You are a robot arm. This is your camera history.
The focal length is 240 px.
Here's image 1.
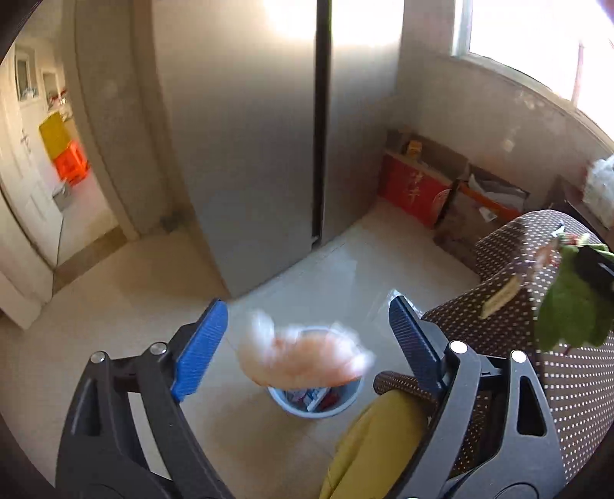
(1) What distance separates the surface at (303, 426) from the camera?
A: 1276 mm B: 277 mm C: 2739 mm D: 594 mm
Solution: D
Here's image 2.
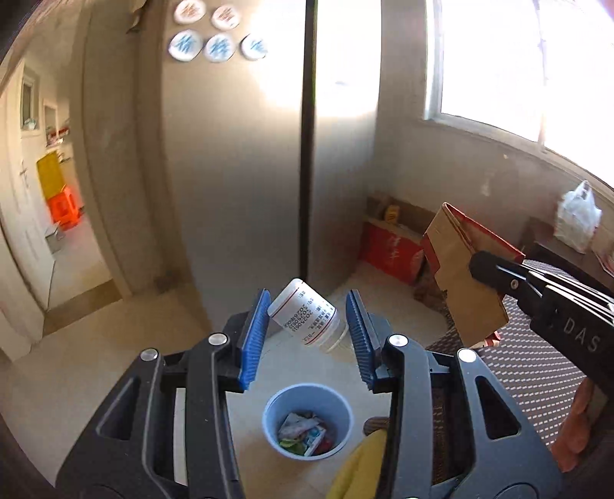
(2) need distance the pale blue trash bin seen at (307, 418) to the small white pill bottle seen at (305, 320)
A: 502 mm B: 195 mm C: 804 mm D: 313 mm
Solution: C
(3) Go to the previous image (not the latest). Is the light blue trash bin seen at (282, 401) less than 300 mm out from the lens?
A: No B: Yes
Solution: A
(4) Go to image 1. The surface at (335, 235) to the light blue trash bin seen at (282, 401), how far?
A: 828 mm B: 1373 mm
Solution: A
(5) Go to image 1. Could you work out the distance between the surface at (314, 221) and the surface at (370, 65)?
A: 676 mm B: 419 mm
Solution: A
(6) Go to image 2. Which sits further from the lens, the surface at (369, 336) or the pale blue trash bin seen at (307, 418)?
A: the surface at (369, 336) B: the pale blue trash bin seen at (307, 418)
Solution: B
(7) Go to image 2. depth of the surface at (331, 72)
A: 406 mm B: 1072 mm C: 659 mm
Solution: C
